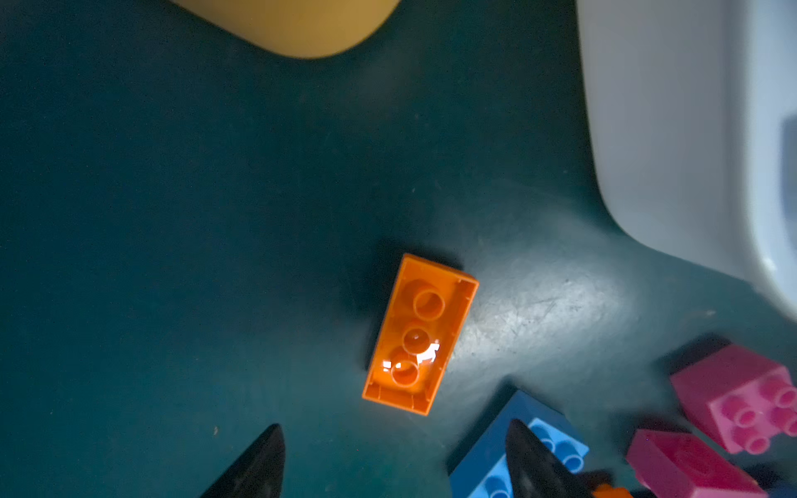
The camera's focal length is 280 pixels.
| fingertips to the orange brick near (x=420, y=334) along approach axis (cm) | 3.8 |
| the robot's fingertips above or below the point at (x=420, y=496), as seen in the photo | above |
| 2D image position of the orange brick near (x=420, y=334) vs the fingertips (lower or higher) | higher |
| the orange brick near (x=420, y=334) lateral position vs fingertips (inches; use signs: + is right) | 0.5 |
